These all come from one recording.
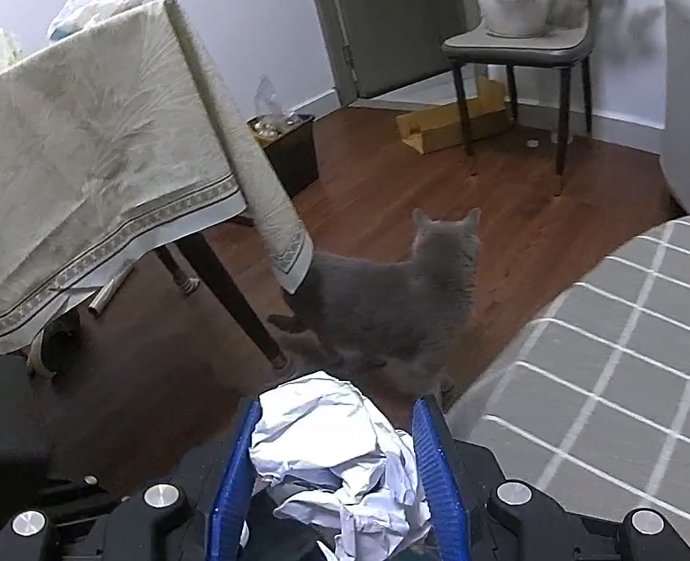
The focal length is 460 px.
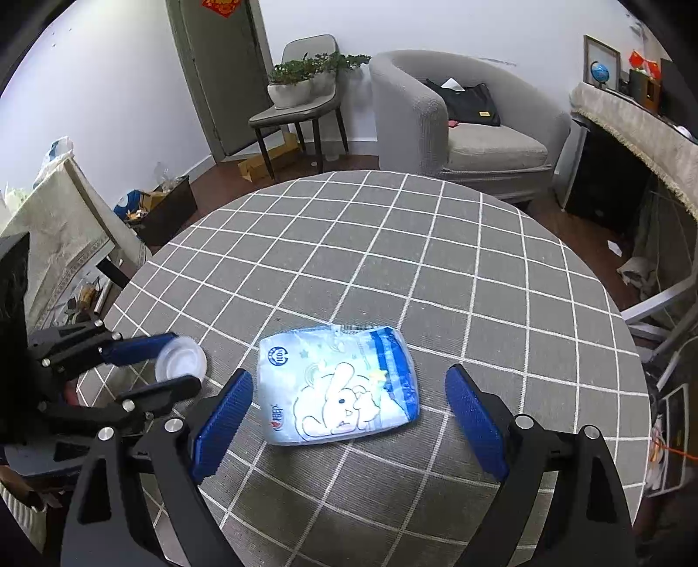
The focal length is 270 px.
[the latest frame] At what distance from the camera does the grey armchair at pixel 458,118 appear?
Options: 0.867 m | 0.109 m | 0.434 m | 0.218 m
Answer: 0.867 m
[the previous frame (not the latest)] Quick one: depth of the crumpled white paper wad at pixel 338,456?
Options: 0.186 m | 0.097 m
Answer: 0.097 m
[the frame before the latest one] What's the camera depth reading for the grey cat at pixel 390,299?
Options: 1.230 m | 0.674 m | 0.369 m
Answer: 0.674 m
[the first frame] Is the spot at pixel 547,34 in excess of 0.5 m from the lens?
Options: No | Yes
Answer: Yes
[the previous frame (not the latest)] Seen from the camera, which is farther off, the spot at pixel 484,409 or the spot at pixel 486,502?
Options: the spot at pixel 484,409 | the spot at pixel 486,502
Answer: the spot at pixel 484,409
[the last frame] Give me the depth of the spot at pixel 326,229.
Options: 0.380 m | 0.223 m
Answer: 0.223 m
